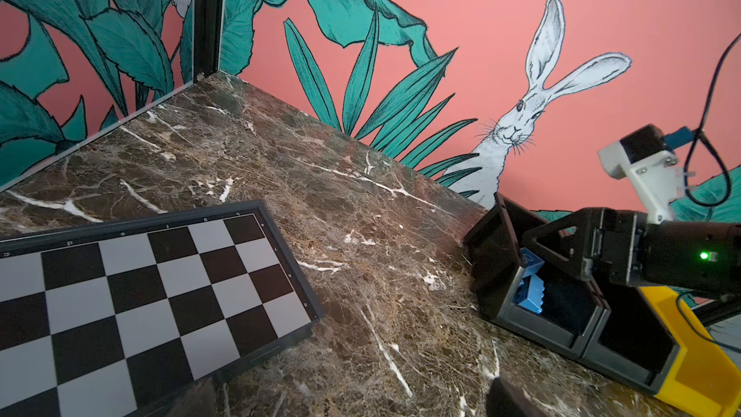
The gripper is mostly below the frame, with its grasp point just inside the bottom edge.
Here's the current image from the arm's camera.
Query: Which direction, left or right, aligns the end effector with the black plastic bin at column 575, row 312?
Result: right
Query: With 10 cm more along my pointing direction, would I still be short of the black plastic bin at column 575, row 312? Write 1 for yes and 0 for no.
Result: 1
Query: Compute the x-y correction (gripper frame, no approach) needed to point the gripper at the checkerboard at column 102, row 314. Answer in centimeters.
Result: left: 14.2 cm / down: 2.6 cm
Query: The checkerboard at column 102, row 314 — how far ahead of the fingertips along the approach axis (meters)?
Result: 0.067 m
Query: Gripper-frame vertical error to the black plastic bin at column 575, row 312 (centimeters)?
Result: down: 14.8 cm
